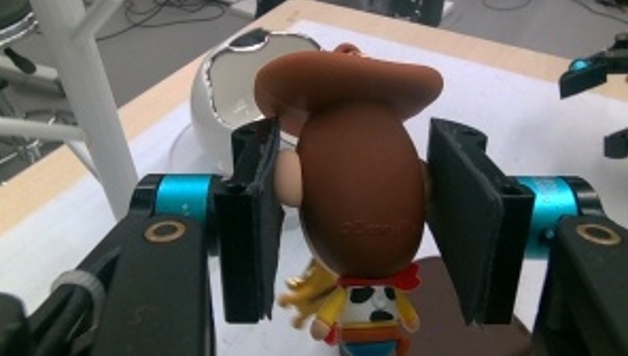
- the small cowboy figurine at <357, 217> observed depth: 9.2 centimeters
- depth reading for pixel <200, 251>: 6.9 centimeters
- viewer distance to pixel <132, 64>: 169.5 centimeters
